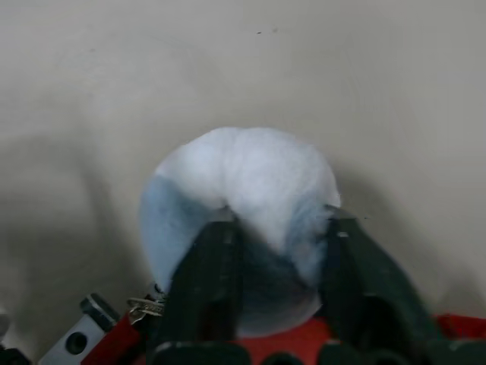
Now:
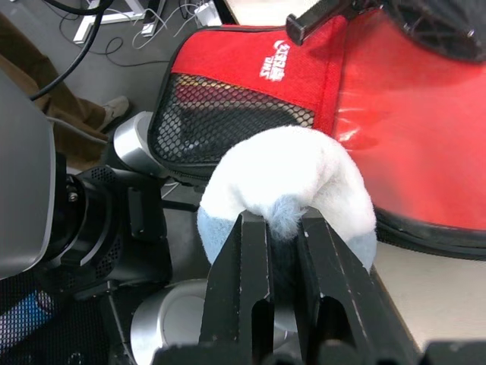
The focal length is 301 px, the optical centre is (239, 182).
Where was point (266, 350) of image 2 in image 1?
on the gripper
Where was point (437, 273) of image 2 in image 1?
out of view
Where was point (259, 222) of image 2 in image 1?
on the gripper
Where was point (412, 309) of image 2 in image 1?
out of view
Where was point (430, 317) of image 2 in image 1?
out of view
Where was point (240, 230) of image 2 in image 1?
on the gripper
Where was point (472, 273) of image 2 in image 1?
out of view
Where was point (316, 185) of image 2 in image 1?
moved
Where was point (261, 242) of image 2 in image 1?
on the gripper
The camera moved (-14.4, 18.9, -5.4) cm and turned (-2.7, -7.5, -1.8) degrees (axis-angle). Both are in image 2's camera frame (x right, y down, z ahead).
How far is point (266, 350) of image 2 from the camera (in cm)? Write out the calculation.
Match in image 1: it moves with the camera, so can't triangulate
Estimated depth: about 6.3 cm
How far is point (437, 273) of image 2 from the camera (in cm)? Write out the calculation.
Match in image 1: out of view, so can't triangulate
Estimated depth: about 15.6 cm
